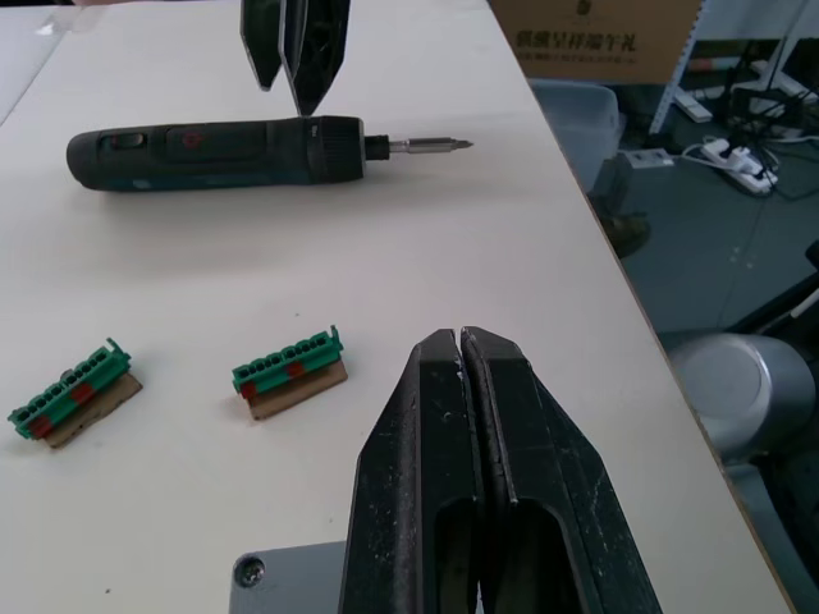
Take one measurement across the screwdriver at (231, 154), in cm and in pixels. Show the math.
Real size: about 25.1 cm
Opposite edges: (68, 163), (469, 142)
Size in pixels = sqrt((469 - 68)^2 + (163 - 142)^2) = 402 px
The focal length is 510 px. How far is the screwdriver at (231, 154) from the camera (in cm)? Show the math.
Depth = focal length * real size / size in pixels = 510 * 25.1 / 402 = 31.8 cm
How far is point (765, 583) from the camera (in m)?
0.177
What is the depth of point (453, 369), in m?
0.077
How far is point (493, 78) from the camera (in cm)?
41.4
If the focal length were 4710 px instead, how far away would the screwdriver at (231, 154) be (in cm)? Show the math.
Depth = focal length * real size / size in pixels = 4710 * 25.1 / 402 = 294.1 cm
